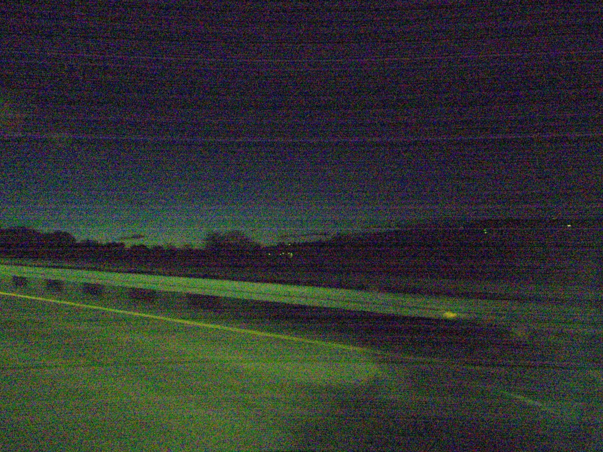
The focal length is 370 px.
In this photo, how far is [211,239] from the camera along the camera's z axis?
44.6m

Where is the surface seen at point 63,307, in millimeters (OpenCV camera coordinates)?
(-5103, 1688, 7714)

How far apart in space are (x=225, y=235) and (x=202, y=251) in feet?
18.0

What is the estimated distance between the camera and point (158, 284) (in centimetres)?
793

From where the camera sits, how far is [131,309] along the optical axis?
7.57 m

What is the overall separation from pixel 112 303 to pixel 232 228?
36.3 m

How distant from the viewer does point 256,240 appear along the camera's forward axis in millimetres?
47983

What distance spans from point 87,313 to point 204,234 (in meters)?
38.4

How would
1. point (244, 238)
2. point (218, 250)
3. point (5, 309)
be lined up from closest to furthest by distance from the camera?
1. point (5, 309)
2. point (218, 250)
3. point (244, 238)

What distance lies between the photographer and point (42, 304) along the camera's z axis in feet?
26.5

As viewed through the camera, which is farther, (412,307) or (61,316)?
(412,307)

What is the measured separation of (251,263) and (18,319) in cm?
3703

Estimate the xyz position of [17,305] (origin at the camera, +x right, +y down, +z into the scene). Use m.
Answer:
(-6.29, 1.69, 7.93)

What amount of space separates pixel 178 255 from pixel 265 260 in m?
14.0

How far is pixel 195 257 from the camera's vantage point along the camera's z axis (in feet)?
121

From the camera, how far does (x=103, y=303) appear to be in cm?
834

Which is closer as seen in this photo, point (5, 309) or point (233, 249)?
point (5, 309)

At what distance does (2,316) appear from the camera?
22.3 ft

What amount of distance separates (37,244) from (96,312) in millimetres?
29133

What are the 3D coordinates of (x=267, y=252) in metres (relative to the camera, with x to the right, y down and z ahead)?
(-4.65, 3.42, 48.87)

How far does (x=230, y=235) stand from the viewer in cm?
4517

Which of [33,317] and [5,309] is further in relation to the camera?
[5,309]

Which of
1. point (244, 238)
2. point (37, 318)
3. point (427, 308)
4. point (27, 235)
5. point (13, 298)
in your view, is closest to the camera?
point (37, 318)
